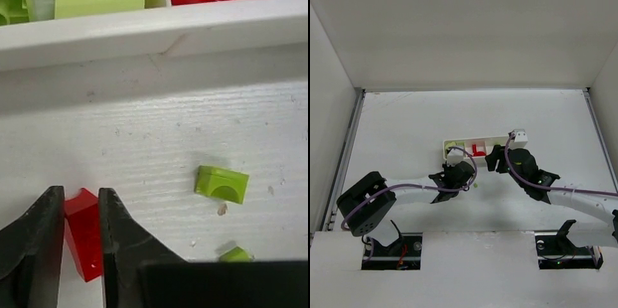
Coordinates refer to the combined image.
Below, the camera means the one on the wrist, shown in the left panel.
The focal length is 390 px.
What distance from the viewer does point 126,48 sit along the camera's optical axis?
0.142 meters

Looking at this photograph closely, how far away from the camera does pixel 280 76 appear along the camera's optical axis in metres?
0.188

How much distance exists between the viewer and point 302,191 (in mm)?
189

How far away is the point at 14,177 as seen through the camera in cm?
16.2

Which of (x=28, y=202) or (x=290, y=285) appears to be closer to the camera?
(x=290, y=285)

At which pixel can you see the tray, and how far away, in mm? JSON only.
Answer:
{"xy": [31, 49], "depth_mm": 109}

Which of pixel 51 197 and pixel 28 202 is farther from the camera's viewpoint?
pixel 28 202

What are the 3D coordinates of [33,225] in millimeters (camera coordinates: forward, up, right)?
(99, -19, -32)

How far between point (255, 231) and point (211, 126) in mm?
52

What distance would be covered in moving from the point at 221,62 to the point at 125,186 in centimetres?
7.1

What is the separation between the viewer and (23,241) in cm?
8.9

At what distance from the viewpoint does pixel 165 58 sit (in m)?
0.176

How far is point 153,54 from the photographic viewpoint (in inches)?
6.89

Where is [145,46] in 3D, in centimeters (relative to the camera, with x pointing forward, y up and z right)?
(14.5, 4.0, -0.3)

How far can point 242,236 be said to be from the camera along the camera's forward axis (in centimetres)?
18.3

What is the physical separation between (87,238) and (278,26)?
0.099 m

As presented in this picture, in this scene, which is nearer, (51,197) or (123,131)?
(51,197)

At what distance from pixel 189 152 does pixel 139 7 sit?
0.227 ft
